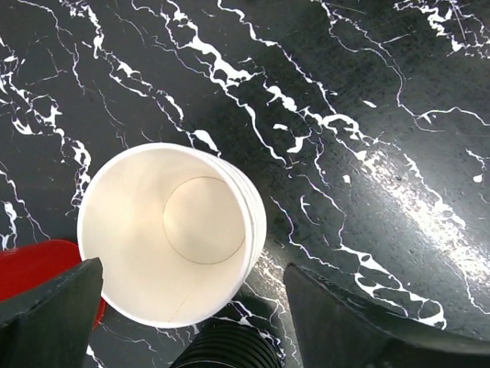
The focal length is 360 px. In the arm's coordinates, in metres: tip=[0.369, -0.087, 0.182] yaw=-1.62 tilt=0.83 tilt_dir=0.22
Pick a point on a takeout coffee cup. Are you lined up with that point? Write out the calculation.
Takeout coffee cup: pixel (172, 219)
Where the gripper would land if lowered vertically: (234, 242)
Gap right in the picture: about -0.044 m
Gap up in the picture: about 0.015 m
Picture right, in the arm's axes = (cos(yaw), sin(yaw)) = (cos(-1.62), sin(-1.62)) = (-0.049, -0.999)
Picture up, in the arm's axes = (-sin(yaw), cos(yaw)) = (0.999, -0.049)
Move = gap right * picture right + gap up * picture up = -0.044 * (-0.049, -0.999) + 0.015 * (0.999, -0.049) = (0.017, 0.043) m
New position = tip + move = (0.369, -0.087) + (0.017, 0.043) = (0.386, -0.044) m
Distance to move = sqrt(0.017^2 + 0.043^2) = 0.046 m
Lined up (within 0.02 m)? 0.046 >= 0.02, so no
